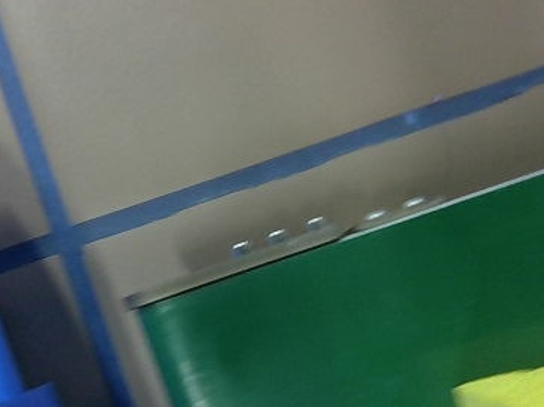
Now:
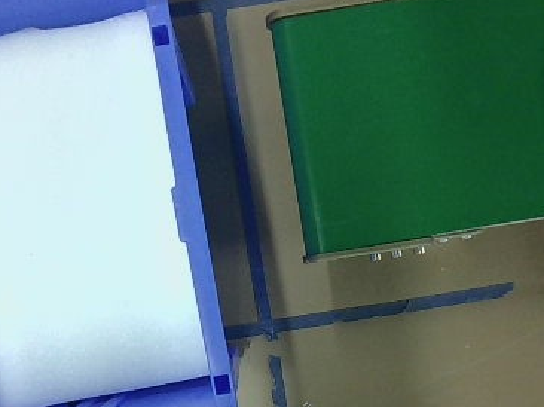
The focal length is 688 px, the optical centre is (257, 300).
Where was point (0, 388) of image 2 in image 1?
out of view
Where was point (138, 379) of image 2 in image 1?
out of view
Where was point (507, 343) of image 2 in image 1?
out of view
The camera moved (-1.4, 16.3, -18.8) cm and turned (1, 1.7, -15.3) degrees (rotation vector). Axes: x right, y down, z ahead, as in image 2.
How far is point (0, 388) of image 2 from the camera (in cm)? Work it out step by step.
In image 1: out of view, so can't triangulate
Depth by eye ~ 47.5 cm
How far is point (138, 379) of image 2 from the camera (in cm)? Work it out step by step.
In image 1: out of view, so can't triangulate
Depth by eye ~ 47.6 cm
